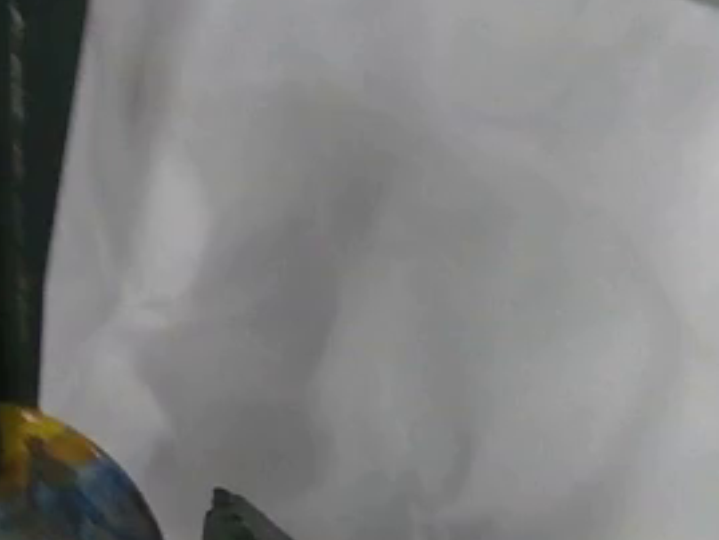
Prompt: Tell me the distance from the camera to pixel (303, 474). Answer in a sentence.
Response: The camera is 20.8 centimeters from pixel (303, 474).

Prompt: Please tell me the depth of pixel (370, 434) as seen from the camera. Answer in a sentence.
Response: Pixel (370, 434) sits about 21.0 centimeters away.

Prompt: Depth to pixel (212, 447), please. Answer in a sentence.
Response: The depth is 21.0 centimeters.

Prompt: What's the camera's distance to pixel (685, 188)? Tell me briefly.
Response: 22.3 centimeters or so.

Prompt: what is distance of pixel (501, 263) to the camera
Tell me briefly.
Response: Somewhere near 21.8 centimeters.

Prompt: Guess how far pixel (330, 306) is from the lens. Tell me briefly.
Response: Approximately 21.7 centimeters.

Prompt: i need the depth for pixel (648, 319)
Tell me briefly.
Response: Approximately 21.4 centimeters.

